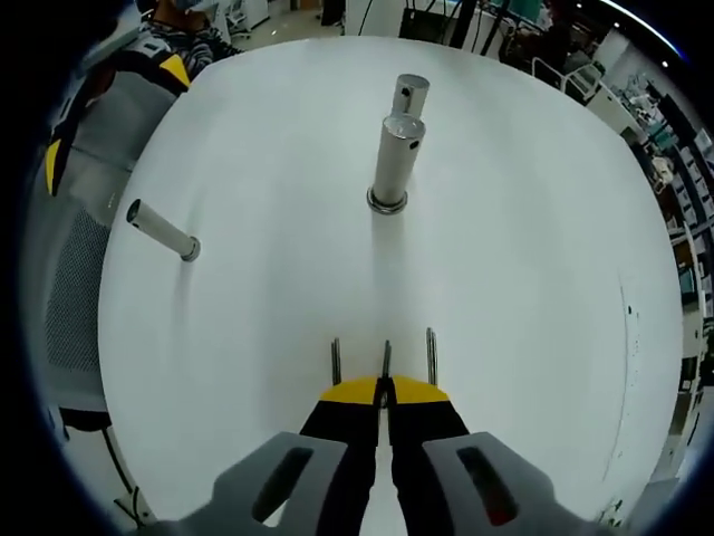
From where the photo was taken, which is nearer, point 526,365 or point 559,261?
point 526,365

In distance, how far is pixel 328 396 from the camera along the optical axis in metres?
0.09

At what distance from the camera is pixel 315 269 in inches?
5.27

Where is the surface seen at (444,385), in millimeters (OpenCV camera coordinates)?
(41, 65, 122)

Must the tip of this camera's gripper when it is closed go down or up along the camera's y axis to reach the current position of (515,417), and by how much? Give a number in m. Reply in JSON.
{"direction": "down", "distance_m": 0.036}

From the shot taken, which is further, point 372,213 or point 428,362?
point 372,213

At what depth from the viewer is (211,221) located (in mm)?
137

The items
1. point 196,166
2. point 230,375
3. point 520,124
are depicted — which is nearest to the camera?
point 230,375

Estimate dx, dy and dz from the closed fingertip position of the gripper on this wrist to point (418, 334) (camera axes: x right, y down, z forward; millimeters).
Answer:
(22, -28, 3)

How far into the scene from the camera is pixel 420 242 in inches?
5.67

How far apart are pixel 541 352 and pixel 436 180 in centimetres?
14.7

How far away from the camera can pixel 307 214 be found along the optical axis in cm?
14.3

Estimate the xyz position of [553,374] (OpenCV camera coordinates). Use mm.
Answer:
(135, 76, 127)

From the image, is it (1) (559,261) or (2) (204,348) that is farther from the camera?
(1) (559,261)

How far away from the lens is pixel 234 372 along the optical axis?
113mm

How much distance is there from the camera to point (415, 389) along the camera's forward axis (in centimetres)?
9.2

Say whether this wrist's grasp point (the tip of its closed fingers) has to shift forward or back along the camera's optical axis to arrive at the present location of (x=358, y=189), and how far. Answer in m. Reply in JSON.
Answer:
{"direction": "forward", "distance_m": 0.026}

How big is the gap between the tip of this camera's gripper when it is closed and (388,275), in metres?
0.06

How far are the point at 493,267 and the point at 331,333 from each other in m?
0.11

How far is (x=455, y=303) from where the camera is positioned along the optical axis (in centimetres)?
13.5

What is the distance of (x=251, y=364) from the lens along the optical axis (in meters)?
0.12

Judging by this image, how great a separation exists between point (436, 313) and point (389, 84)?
0.24 metres

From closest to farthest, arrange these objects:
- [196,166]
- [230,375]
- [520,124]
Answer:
1. [230,375]
2. [196,166]
3. [520,124]

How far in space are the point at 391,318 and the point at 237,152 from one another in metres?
0.18

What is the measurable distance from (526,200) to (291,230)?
0.19 meters

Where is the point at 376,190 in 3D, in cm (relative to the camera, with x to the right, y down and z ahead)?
(0.2, -5.0, 13.7)

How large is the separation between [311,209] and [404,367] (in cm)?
11.1
